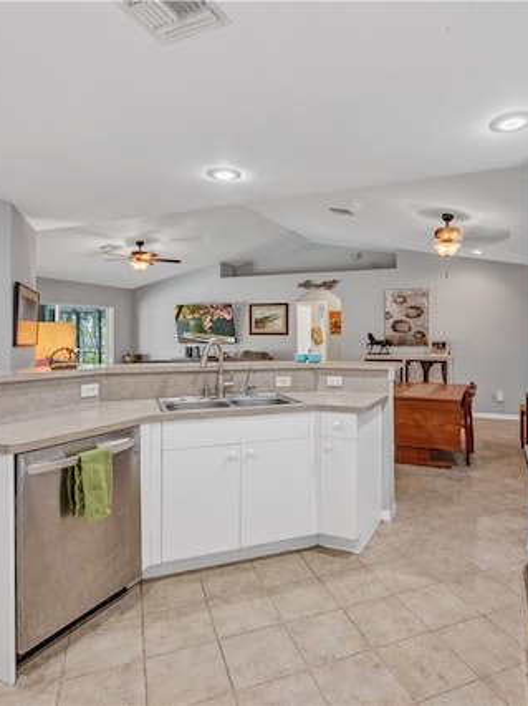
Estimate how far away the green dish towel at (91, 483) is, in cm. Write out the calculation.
Edges: (92, 448), (92, 520)
Physical span ≈ 28.7 cm
Apparent span = 520 - 448 = 72 px
Focal length ≈ 450 px
Depth = focal length × physical span / apparent span = 450 × 28.7 / 72 = 179.4 cm
